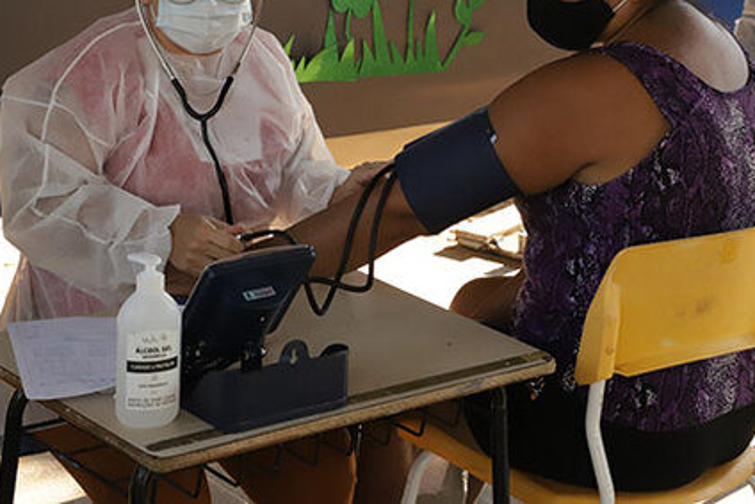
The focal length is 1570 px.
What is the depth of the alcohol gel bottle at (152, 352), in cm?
192.7
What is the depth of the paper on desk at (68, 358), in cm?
214.3
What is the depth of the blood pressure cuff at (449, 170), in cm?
239.3
